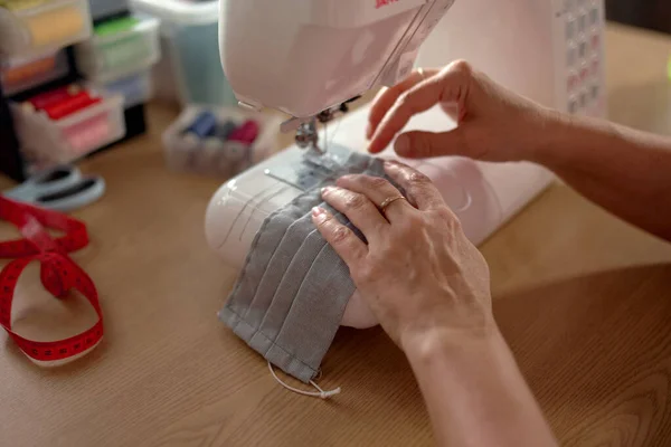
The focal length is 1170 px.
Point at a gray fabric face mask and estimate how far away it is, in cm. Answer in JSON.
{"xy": [295, 283], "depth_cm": 80.2}
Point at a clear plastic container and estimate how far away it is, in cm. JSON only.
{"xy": [218, 149], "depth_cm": 102.1}
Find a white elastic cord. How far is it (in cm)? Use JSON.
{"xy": [305, 392], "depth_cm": 78.6}
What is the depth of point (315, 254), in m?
0.794
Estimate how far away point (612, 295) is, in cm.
87.4
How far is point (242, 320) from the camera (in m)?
0.829
